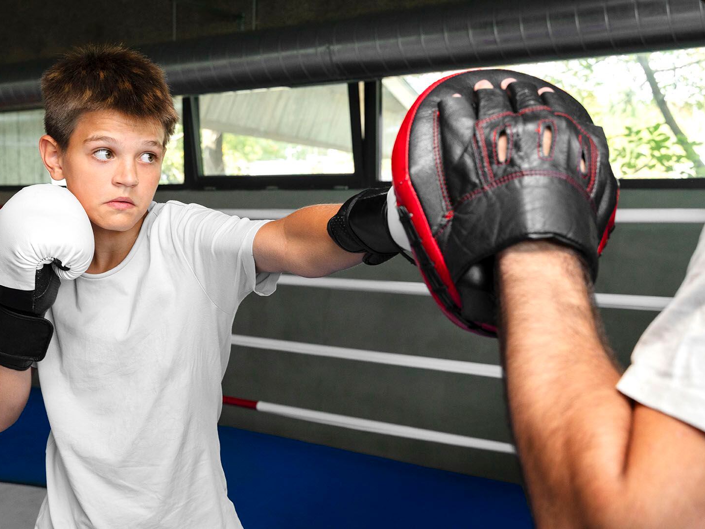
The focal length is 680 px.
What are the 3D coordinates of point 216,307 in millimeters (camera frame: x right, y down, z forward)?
(-260, 83, 1303)

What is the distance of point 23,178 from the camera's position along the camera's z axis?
5.47m

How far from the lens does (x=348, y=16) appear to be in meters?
3.60

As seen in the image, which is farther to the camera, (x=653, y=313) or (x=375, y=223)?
(x=653, y=313)

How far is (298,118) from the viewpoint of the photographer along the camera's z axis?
13.6 ft

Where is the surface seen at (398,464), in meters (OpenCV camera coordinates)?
(0.21, 0.93, 3.18)

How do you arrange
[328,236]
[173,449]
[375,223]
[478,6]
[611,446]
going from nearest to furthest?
[611,446] → [375,223] → [328,236] → [173,449] → [478,6]

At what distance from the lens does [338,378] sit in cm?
398

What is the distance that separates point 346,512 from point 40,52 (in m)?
4.25

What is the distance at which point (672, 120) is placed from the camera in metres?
3.11

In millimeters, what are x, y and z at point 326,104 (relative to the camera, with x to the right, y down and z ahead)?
(-156, -954, 4069)

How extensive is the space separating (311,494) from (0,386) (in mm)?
1719

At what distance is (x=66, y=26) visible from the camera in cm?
492

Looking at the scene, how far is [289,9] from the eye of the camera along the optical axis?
13.2ft

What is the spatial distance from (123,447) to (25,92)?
11.9ft

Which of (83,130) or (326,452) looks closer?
(83,130)

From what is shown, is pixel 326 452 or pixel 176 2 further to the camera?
pixel 176 2

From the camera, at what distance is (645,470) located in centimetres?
41

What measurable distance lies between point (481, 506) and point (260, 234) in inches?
74.8

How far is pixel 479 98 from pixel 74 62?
105 centimetres

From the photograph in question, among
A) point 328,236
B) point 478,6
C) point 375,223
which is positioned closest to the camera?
point 375,223

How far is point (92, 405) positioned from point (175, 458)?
0.62 feet

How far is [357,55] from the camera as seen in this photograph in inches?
125
